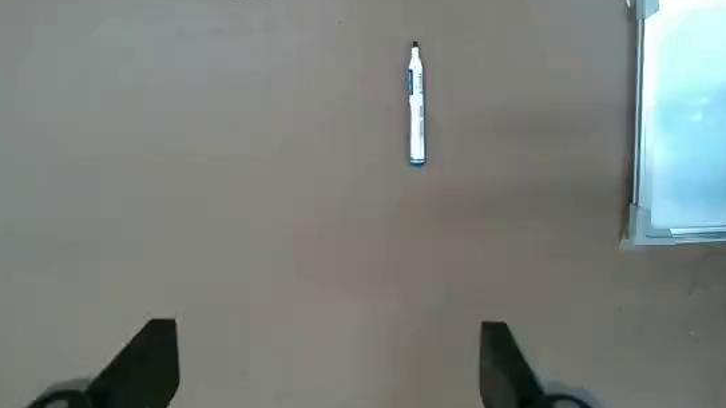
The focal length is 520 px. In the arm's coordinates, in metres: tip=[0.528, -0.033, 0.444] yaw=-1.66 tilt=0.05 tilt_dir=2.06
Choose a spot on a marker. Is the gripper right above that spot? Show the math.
Marker: pixel (415, 67)
Where the gripper would land: (373, 147)
Gap right in the picture: about 0.045 m
Gap up in the picture: about 0.088 m
Picture right, in the arm's axes = (cos(yaw), sin(yaw)) = (cos(-1.66), sin(-1.66)) = (-0.089, -0.996)
Picture up, in the arm's axes = (-sin(yaw), cos(yaw)) = (0.996, -0.089)
Move = gap right * picture right + gap up * picture up = 0.045 * (-0.089, -0.996) + 0.088 * (0.996, -0.089) = (0.084, -0.053) m
New position = tip + move = (0.528, -0.033) + (0.084, -0.053) = (0.612, -0.086) m
Distance to move = sqrt(0.084^2 + (-0.053)^2) = 0.099 m
Lined up (within 0.02 m)? 0.099 >= 0.02, so no
